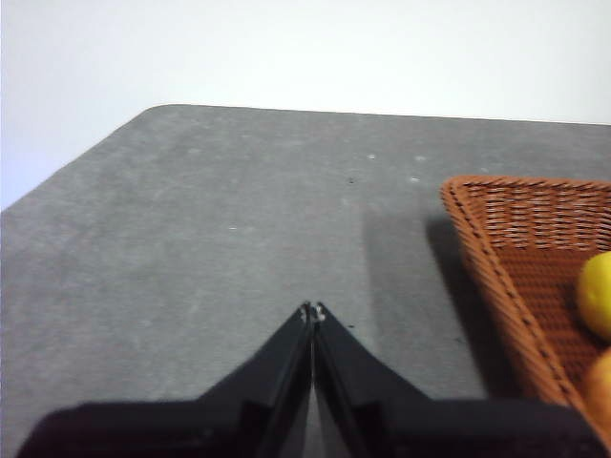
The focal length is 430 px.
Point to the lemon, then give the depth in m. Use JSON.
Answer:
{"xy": [596, 293], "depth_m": 0.273}

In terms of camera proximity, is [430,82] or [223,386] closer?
[223,386]

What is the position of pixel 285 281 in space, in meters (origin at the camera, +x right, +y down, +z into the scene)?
(-0.021, 0.041, 0.341)

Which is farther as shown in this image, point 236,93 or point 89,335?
point 236,93

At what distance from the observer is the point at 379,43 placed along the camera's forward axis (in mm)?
682

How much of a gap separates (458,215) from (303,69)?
475 mm

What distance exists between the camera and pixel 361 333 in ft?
0.975

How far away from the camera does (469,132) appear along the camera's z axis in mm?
675

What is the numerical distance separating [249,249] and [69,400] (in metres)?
0.176

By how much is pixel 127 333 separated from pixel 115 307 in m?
0.030

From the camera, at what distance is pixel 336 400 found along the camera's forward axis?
8.7cm

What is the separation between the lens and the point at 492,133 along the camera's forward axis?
26.54 inches

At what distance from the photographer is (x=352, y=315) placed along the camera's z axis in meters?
0.312

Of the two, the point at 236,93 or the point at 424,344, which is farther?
the point at 236,93

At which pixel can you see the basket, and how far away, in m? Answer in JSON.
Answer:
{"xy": [516, 249], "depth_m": 0.377}

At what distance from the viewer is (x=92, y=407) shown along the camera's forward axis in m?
0.057

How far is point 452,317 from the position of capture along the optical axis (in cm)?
31.5

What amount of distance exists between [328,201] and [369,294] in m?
0.153

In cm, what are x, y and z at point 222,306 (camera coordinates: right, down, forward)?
(-6.5, 5.6, 31.4)
